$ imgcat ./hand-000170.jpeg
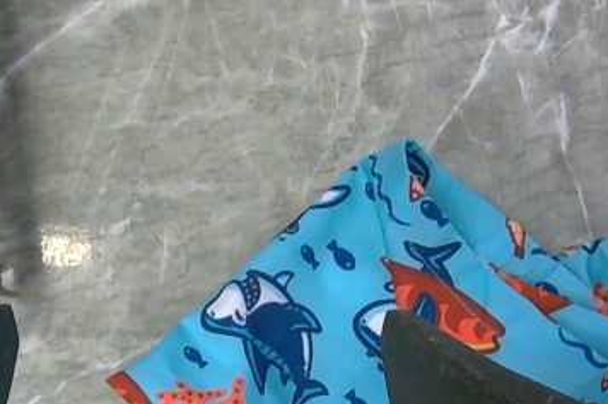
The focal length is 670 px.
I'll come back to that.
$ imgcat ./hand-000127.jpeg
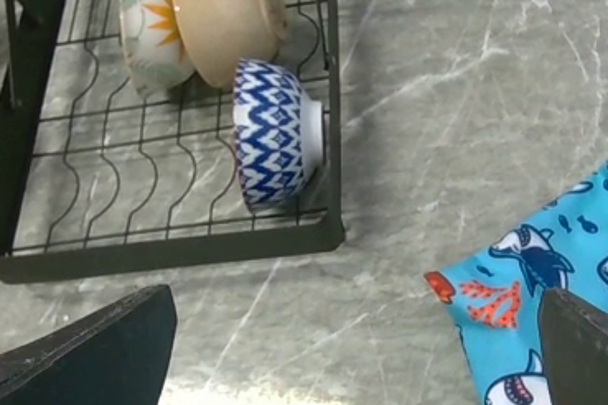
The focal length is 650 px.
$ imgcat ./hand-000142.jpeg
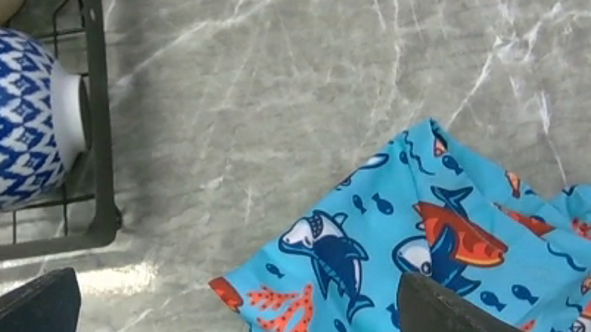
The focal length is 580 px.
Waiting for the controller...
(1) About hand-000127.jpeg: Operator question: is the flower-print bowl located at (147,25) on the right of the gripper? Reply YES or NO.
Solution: NO
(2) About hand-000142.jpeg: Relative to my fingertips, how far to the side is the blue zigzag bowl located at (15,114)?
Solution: That's 12.7cm to the left.
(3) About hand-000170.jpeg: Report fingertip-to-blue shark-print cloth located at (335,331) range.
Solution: Close to 20.9cm.
